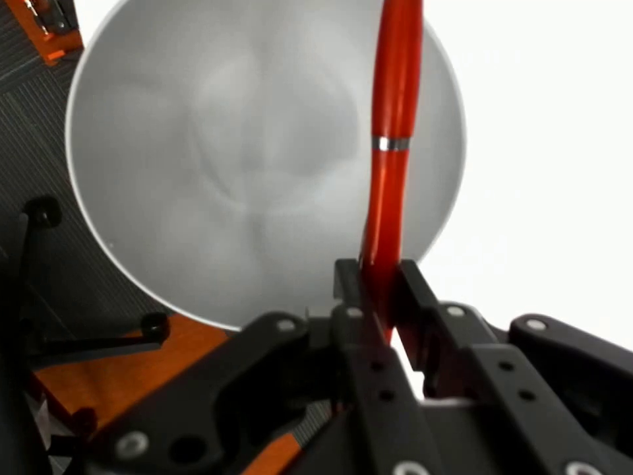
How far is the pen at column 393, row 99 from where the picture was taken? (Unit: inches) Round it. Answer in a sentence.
Looking through the camera, the pen at column 393, row 99 is about 6 in away.
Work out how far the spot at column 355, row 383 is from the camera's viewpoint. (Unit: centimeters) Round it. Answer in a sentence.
The camera is separated from the spot at column 355, row 383 by 9 cm.
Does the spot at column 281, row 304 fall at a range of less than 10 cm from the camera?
No.
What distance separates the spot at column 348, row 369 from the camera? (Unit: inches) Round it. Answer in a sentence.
In this image, the depth of the spot at column 348, row 369 is roughly 4 in.
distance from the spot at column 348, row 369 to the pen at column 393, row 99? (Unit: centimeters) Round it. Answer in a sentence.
The Euclidean distance from the spot at column 348, row 369 to the pen at column 393, row 99 measures 8 cm.
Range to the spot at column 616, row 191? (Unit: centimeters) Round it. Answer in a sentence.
The z-distance from the camera to the spot at column 616, row 191 is 30 cm.
